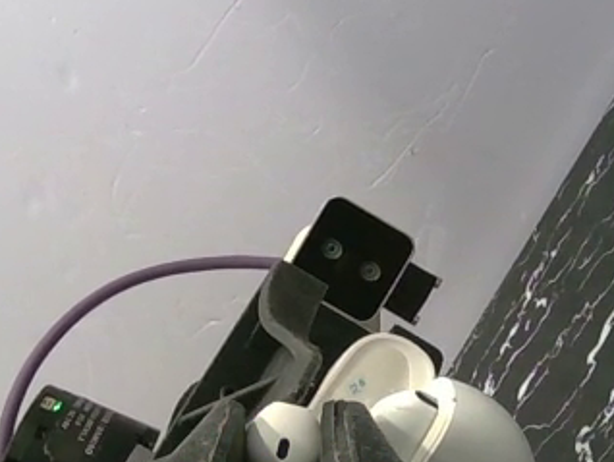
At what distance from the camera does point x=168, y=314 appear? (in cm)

Approx. 69.0 centimeters.

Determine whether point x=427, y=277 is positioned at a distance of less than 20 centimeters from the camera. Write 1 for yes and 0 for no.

0

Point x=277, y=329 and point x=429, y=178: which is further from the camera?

Point x=429, y=178.

